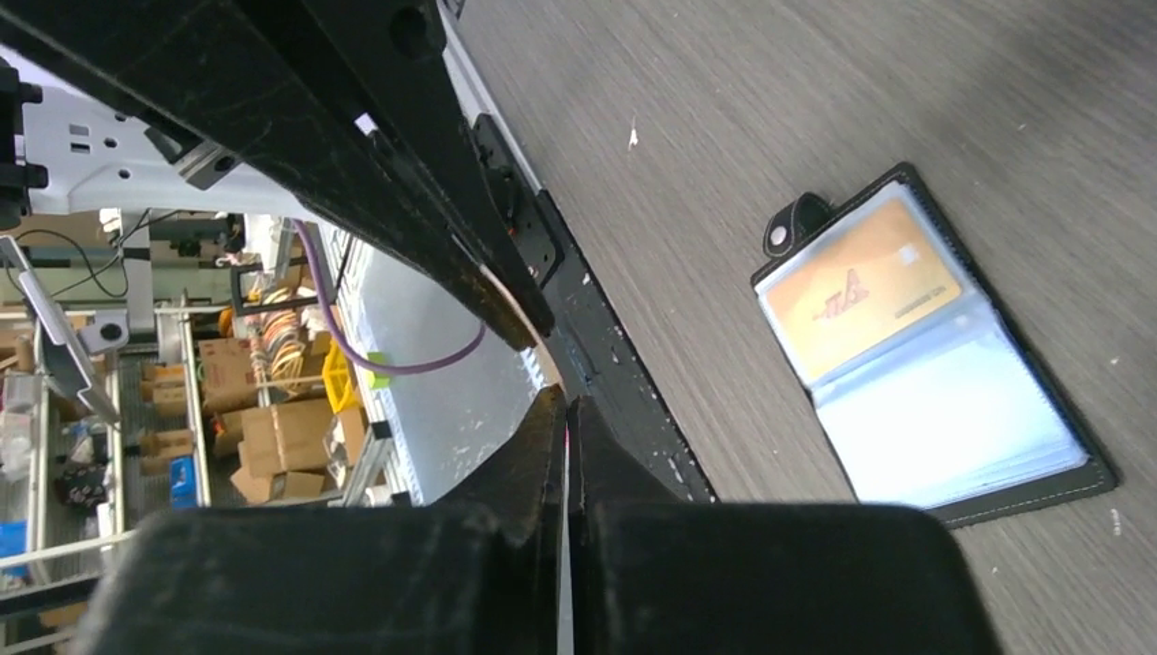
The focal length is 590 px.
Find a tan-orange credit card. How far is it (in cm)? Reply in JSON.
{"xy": [873, 283], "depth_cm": 28.3}
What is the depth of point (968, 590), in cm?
3.2
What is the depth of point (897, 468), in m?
0.280
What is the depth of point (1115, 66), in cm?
21.6
